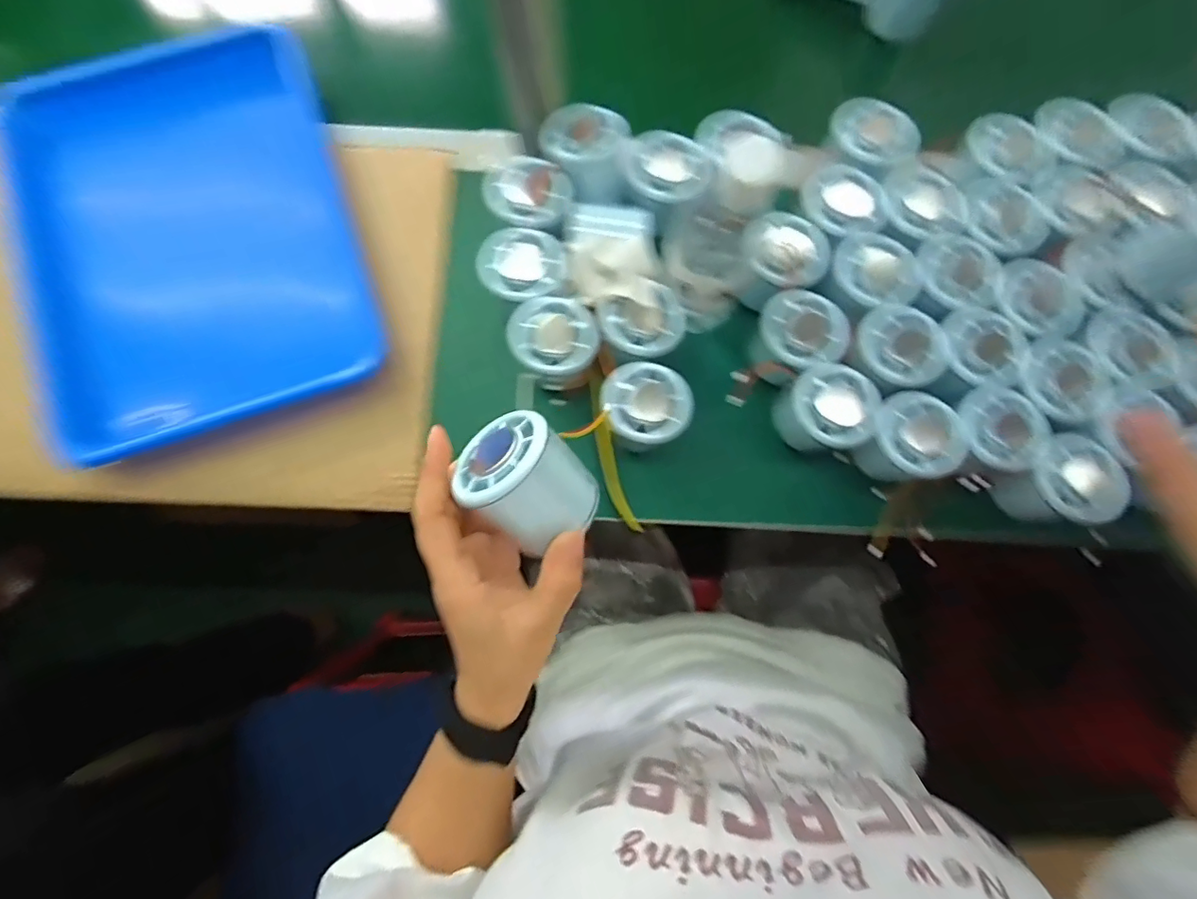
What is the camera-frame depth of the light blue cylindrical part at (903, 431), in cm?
39.6
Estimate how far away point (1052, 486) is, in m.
0.364
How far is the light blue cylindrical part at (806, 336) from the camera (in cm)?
41.3
